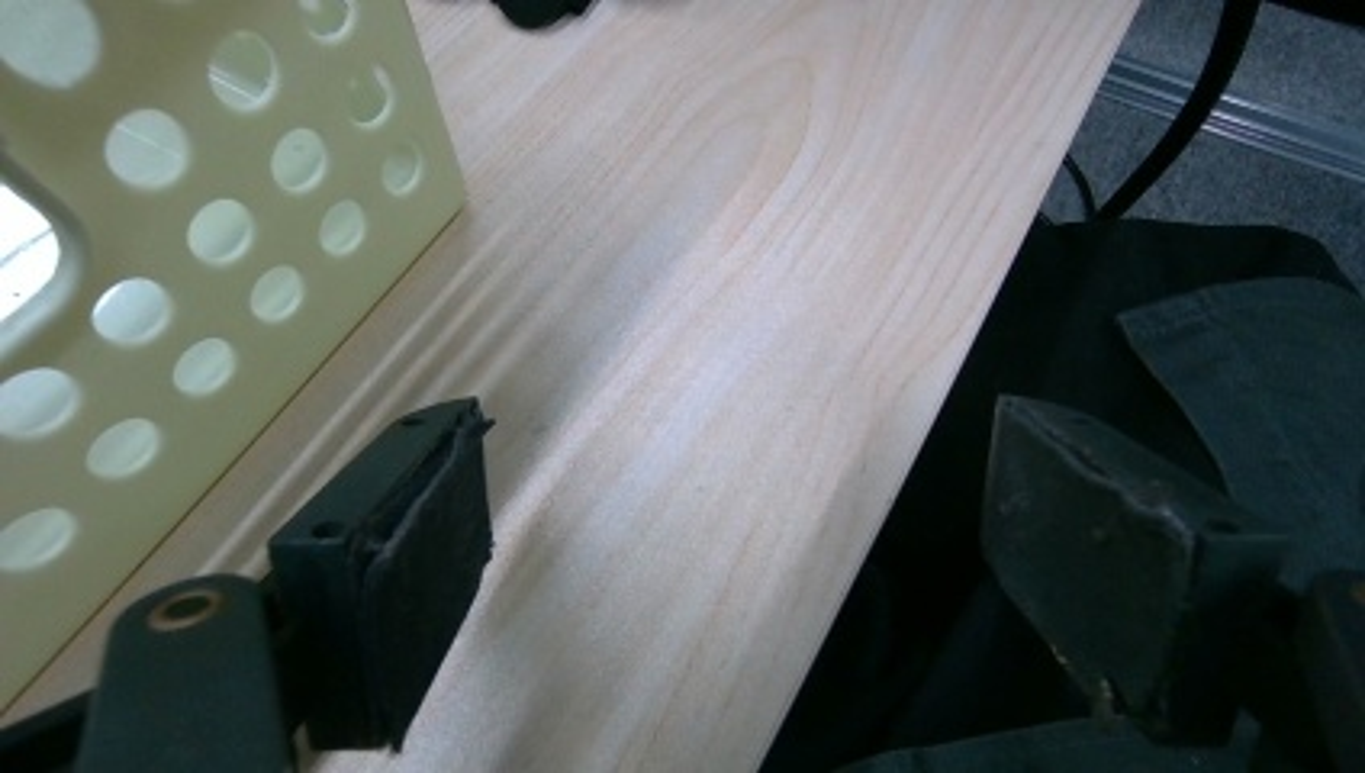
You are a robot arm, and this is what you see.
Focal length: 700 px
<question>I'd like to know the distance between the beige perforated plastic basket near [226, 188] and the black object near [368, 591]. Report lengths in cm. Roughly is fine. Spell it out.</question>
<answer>Six centimetres.</answer>
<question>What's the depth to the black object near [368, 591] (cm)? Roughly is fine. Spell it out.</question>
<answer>Seven centimetres.</answer>
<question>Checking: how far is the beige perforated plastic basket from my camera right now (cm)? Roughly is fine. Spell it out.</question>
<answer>Nine centimetres.</answer>
